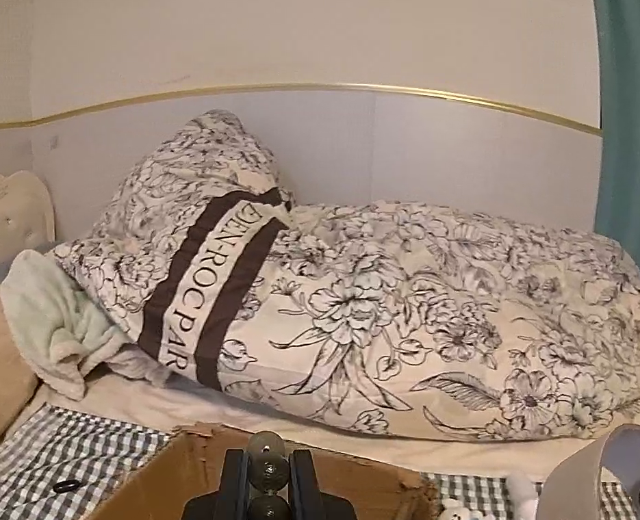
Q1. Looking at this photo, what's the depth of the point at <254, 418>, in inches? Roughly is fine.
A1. About 23 inches.

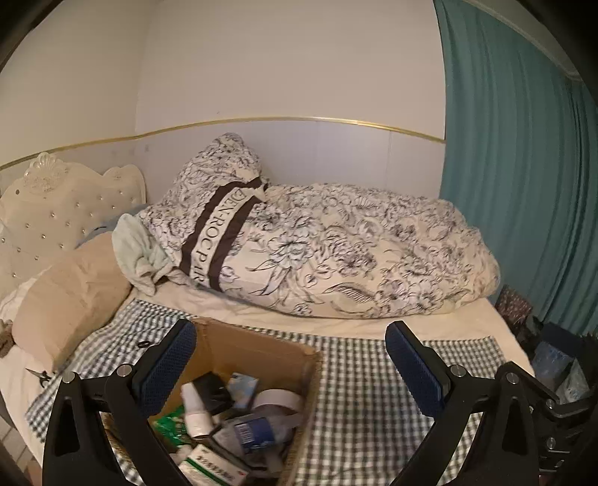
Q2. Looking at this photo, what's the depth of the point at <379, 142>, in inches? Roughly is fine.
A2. About 41 inches.

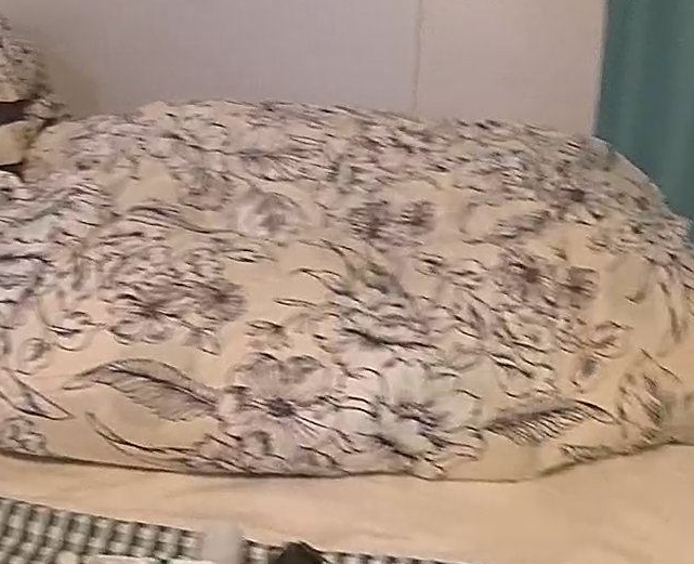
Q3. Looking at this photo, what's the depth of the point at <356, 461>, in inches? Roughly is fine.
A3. About 22 inches.

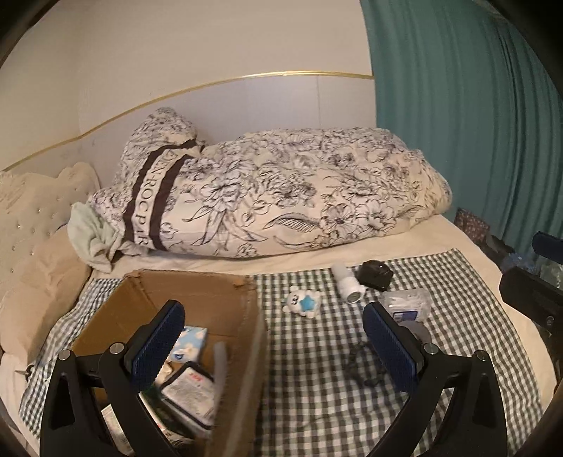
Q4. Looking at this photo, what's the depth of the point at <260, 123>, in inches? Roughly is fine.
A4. About 42 inches.

